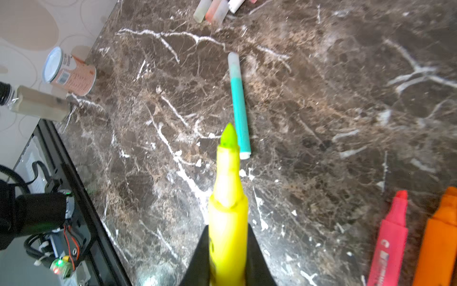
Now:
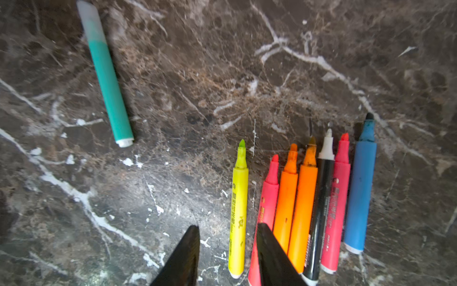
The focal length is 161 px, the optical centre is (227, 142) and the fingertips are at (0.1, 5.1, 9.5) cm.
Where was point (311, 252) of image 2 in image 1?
out of view
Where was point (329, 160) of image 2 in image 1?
out of view
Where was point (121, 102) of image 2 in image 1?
[245, 123]
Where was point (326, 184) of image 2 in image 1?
out of view
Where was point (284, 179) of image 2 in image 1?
[435, 230]
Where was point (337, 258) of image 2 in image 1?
out of view
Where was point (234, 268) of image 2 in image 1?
out of view
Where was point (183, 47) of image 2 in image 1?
[305, 80]
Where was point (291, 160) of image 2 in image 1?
[450, 208]
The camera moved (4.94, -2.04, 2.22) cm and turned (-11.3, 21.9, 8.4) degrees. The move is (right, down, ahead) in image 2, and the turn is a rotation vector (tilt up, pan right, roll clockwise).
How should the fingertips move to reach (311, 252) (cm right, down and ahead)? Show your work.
Match in image 1: out of view, so can't triangulate
Depth: about 15.0 cm
Right of the camera: about 7.8 cm
Down from the camera: about 9.7 cm
From the fingertips = (right, down, depth) - fingertips = (7.8, 9.7, 15.0) - (0.1, 5.1, 9.5) = (7.7, 4.6, 5.5) cm
Between the fingers? no
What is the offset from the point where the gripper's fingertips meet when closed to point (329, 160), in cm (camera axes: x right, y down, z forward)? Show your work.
Match in image 1: out of view, so can't triangulate
Depth: about 14.8 cm
Right of the camera = (x - centre x) * depth / focal length = (329 - 227) * 14.8 / 161 = 9.4 cm
Down from the camera = (y - centre y) * depth / focal length = (160 - 142) * 14.8 / 161 = 1.7 cm
From the fingertips = (right, down, depth) - fingertips = (9.4, 1.7, 14.8) - (0.1, 5.1, 9.5) = (9.3, -3.4, 5.3) cm
Between the fingers? no
